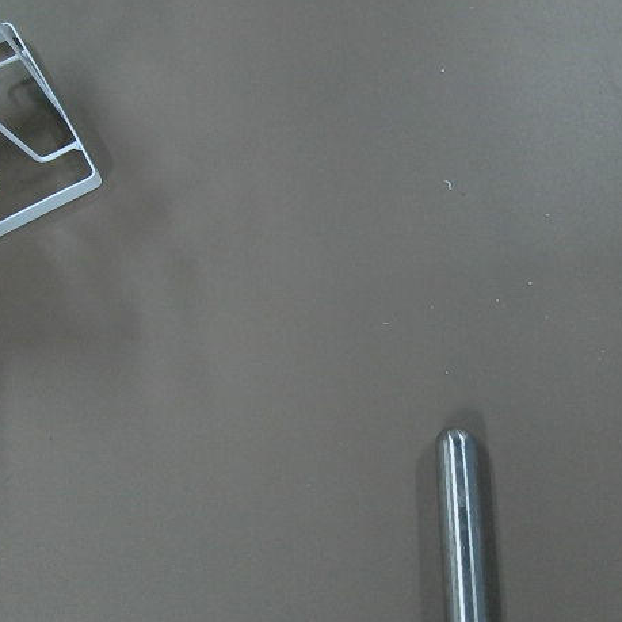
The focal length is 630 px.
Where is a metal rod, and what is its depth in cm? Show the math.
Pixel: (455, 445)
Endpoints: (442, 528), (480, 526)
Apparent span = sqrt((480 - 442)**2 + (528 - 526)**2) = 38 px
Actual span ~ 2.1 cm
Distance from the camera = focal length * actual span / apparent span = 630 * 2.1 / 38 = 34.8 cm
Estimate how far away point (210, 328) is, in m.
0.389
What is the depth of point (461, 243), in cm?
41.1
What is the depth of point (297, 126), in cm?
42.3
